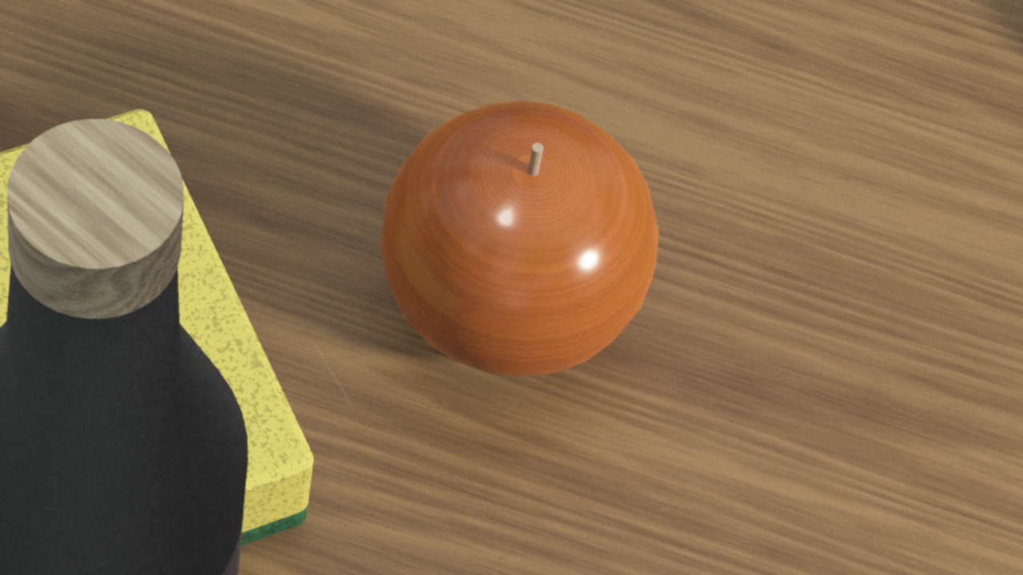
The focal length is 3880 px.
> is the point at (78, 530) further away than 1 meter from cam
No.
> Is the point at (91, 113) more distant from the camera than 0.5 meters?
Yes.
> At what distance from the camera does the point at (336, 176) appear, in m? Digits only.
0.939
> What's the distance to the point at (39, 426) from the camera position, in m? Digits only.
0.701
